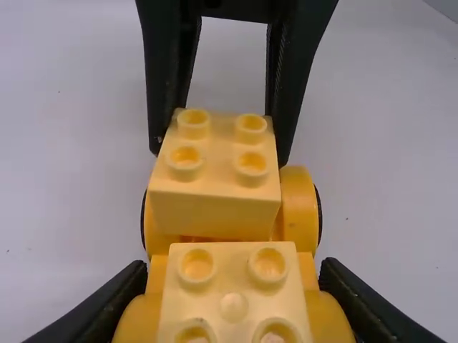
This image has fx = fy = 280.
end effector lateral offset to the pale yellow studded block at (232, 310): Left 1 mm.
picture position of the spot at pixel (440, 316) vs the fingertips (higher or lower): Lower.
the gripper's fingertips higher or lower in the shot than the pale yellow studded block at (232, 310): Higher.
